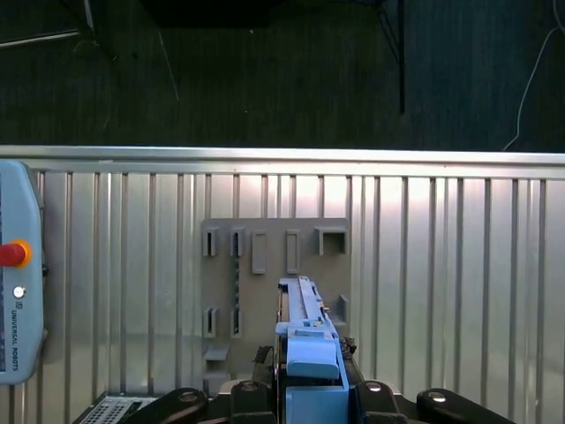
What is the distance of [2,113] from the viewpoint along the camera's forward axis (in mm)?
1317

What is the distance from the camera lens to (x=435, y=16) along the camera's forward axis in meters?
1.328

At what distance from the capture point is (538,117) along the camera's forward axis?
133.6cm

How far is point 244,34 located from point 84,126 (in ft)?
2.323

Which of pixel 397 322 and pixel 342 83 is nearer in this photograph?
pixel 397 322

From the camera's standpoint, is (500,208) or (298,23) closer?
(500,208)

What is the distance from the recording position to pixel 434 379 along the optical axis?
49.7 cm

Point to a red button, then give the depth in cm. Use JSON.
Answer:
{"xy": [13, 255], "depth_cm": 43.2}

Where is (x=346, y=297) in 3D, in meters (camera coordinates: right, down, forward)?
(0.089, 0.113, 0.488)

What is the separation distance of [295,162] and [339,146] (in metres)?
0.876

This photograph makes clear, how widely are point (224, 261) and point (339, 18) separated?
3.963ft

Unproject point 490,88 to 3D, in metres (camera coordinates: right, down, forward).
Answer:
(0.801, -0.490, 1.331)

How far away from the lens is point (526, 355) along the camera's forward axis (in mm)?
497

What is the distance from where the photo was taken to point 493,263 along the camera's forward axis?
19.52 inches

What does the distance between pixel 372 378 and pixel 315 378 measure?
436 millimetres

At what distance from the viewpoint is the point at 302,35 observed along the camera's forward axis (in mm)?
1325

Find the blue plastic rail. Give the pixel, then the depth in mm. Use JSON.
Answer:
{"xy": [309, 354], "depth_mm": 121}

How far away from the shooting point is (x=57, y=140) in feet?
4.335

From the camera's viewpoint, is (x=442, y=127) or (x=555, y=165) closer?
(x=555, y=165)
